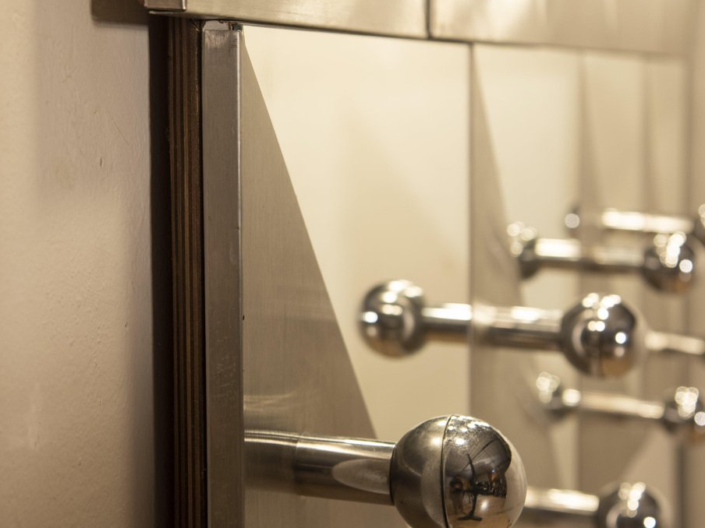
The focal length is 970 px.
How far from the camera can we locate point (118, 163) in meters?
0.23

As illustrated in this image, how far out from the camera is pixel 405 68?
34 centimetres

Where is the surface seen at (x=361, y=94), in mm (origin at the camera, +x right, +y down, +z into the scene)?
(3, -55, 312)

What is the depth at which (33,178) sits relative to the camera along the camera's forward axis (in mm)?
206

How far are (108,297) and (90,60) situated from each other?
0.05 m

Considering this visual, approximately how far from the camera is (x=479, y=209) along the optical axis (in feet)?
1.33

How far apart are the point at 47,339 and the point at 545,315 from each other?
284 millimetres

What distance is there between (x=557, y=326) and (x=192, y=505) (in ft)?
0.74

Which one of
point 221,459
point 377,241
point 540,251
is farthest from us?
point 540,251

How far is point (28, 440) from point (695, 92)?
85cm

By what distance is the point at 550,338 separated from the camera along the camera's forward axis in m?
0.43

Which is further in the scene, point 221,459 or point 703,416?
point 703,416

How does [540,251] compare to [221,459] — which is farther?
[540,251]

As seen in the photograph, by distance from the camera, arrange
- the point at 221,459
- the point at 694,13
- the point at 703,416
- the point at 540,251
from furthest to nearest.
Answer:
the point at 694,13 > the point at 703,416 > the point at 540,251 > the point at 221,459

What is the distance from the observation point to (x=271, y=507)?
0.86 ft

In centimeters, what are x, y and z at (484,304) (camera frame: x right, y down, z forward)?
(6, 2, 42)

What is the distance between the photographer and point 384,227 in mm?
332

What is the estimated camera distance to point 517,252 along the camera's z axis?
45 cm

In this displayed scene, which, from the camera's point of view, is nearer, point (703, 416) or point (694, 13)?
point (703, 416)

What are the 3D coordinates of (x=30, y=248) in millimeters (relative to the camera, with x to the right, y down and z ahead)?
(-69, -3, 207)

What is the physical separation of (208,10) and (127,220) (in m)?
0.05

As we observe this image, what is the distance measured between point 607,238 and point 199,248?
40 centimetres

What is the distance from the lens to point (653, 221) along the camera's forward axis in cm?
66
